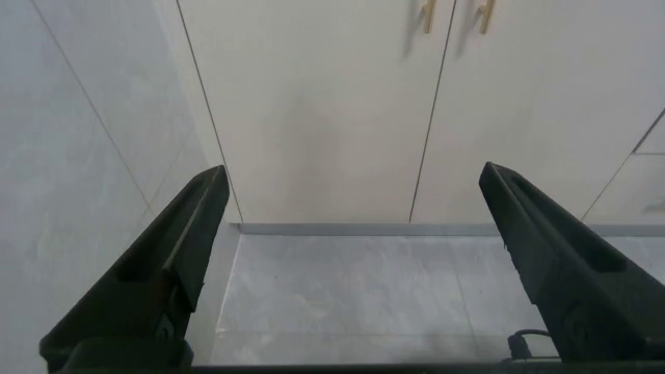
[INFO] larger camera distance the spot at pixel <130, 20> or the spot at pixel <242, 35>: the spot at pixel <242, 35>
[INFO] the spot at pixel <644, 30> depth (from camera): 0.52 metres
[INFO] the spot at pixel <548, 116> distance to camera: 0.62 metres
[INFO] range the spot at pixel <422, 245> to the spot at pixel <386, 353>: 0.30 metres
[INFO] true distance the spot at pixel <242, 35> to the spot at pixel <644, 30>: 0.62 metres
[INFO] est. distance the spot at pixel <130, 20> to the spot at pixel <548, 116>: 0.69 metres
